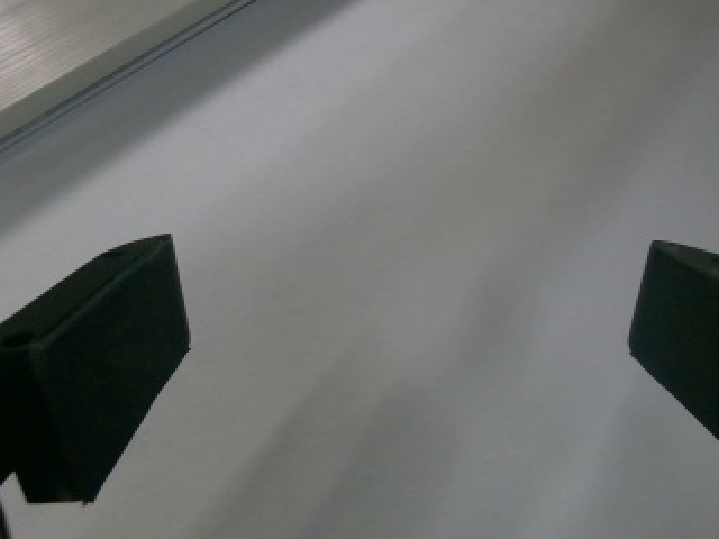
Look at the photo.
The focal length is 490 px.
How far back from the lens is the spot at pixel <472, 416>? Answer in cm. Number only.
13.4
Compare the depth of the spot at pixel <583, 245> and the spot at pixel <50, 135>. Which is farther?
spot at pixel <50, 135>
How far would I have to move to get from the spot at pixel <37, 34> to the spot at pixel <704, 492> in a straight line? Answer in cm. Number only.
30.0
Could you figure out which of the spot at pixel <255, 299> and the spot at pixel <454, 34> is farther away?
spot at pixel <454, 34>
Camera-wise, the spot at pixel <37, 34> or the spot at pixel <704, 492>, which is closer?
spot at pixel <704, 492>
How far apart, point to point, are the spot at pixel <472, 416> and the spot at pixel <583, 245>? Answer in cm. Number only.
7.2
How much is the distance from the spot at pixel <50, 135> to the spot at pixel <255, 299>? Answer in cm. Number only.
12.4
